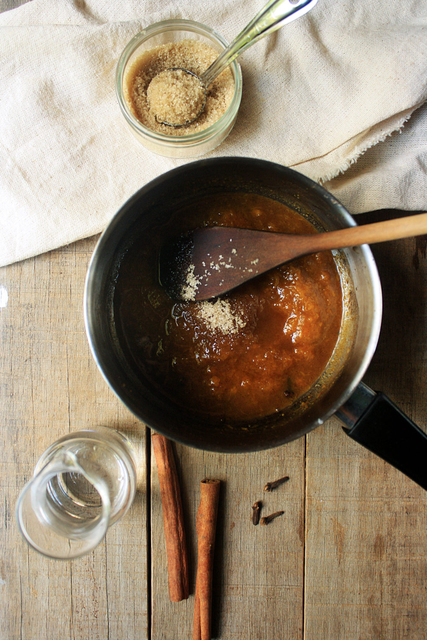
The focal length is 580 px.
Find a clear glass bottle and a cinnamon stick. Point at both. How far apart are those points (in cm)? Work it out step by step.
Clear glass bottle: pixel (77, 492), depth: about 33.9 cm
Cinnamon stick: pixel (171, 518), depth: about 33.5 cm
Gap across the image: about 5.7 cm
Depth gap = 33.9 - 33.5 = 0.4 cm
Total distance = sqrt(gap across the image^2 + depth gap^2) = sqrt(5.7^2 + 0.4^2) = 5.7 cm
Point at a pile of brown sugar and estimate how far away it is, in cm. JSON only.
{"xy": [185, 61], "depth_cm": 31.5}
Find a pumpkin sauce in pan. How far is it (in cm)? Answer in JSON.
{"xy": [234, 325], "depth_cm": 31.6}
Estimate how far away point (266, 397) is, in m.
0.319
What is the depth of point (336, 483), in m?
0.346
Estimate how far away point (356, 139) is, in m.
0.324
